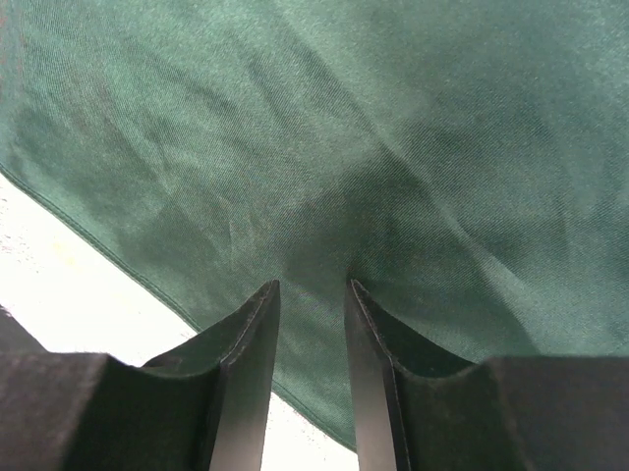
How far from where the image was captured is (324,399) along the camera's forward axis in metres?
0.186

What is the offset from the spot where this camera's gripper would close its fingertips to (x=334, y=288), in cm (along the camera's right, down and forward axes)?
(0.9, 0.1, 0.7)

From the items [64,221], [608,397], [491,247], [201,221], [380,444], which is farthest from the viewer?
[64,221]

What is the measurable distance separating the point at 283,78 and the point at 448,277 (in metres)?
0.087

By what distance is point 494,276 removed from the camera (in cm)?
12.7

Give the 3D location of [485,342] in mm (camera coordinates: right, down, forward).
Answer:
(63, 38, 143)

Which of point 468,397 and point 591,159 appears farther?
point 591,159

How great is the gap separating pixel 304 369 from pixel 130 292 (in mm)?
104

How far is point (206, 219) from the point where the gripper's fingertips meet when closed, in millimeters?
54

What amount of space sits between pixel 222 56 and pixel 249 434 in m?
0.114

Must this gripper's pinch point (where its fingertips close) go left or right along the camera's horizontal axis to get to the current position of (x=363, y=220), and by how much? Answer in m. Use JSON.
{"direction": "right", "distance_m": 0.019}

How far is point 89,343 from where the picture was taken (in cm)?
25.1

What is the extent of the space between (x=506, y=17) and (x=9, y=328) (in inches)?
14.30

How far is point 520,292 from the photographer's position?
12.6cm

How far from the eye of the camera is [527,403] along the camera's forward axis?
31 mm

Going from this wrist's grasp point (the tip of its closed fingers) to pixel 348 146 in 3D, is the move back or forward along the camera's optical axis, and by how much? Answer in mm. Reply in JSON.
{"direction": "back", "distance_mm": 23}

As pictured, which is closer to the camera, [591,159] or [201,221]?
[591,159]

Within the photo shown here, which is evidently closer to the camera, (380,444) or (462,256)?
(380,444)

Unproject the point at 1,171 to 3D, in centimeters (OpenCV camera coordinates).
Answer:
(-16.7, -3.7, 20.3)

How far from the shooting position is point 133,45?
0.139 m

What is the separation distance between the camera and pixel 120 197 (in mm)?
177

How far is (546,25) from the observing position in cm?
9.3

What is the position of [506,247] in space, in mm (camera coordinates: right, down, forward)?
(60, 2, 121)

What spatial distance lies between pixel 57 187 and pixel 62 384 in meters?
0.196

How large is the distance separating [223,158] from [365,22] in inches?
2.73

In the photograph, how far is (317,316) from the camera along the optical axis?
164 millimetres

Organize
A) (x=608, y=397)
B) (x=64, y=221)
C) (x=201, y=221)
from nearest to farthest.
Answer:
(x=608, y=397) → (x=201, y=221) → (x=64, y=221)
